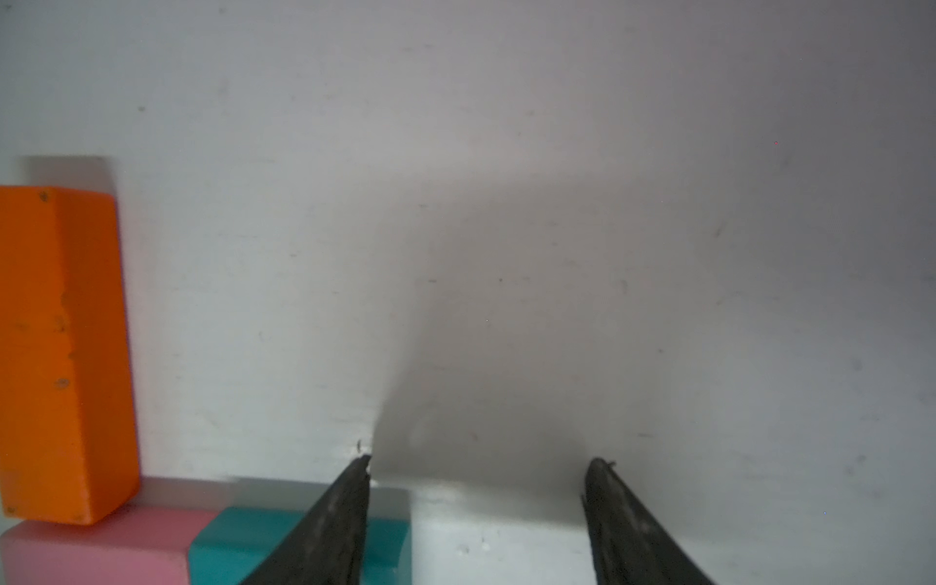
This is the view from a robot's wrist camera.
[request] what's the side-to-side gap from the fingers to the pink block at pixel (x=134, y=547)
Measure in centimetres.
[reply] It's 9.7 centimetres to the left.
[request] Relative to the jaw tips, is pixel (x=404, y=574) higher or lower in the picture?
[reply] In the picture, pixel (x=404, y=574) appears lower than the jaw tips.
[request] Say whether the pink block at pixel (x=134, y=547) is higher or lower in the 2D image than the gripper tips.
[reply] The pink block at pixel (x=134, y=547) is lower in the 2D image.
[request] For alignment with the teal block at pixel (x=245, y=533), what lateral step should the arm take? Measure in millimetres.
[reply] Approximately 68 millimetres to the left.
